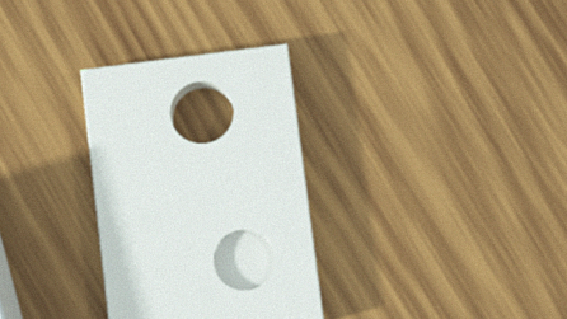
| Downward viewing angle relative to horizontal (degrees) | 79 |
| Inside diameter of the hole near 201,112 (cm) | 2.0 |
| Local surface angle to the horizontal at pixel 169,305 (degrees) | 0 |
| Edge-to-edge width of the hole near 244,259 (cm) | 1.9 |
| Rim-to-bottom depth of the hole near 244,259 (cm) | 0.3 |
